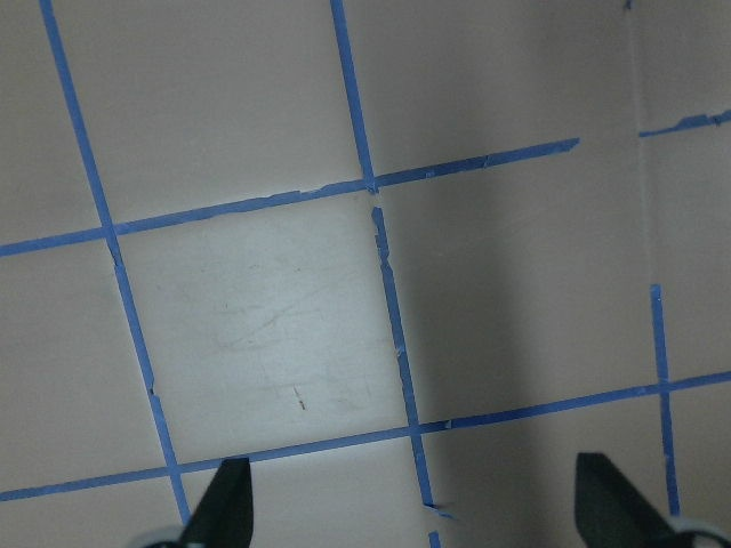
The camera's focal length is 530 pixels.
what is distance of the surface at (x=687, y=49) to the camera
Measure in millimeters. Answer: The depth is 450 mm.
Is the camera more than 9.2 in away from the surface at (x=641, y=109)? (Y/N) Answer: Y
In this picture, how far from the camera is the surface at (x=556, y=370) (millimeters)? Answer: 504 mm.
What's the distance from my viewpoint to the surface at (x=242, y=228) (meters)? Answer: Somewhere near 0.480 m.
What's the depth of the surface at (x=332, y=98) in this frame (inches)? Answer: Depth: 18.0 in.
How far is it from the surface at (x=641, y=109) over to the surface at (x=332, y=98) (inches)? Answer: Looks like 10.5 in.
